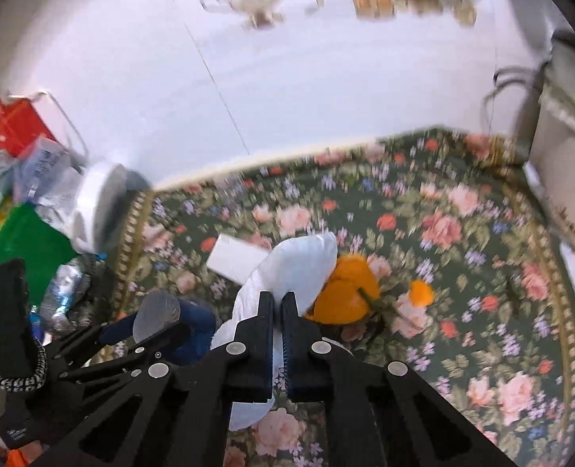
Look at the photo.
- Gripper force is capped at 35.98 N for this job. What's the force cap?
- 35.98 N
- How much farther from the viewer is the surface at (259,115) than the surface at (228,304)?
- 4.7 cm
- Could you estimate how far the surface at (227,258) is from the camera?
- 31.5 cm
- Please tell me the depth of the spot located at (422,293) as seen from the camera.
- 23.0 cm
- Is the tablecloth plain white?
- No, it's dark and floral.
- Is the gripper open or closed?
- The gripper looks closed or nearly closed, with its fingers close together.
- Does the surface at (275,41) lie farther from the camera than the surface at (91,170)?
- No
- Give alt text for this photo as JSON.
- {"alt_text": "Black robot gripper over a dark floral tablecloth with white and orange objects on it"}
